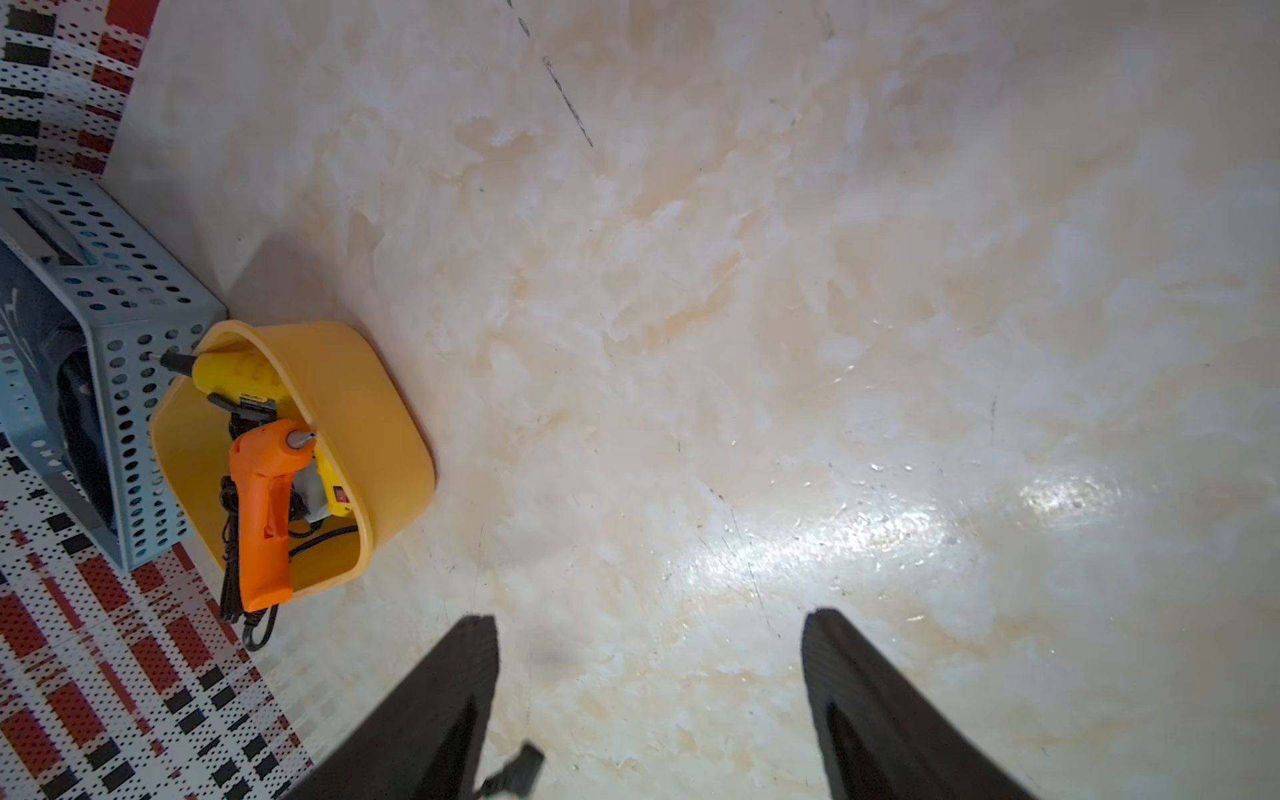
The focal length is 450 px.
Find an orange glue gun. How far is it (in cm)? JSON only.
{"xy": [273, 451], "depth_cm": 27.5}
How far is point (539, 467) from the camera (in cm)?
28.3
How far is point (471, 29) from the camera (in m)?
0.22
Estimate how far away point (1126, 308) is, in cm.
15.0
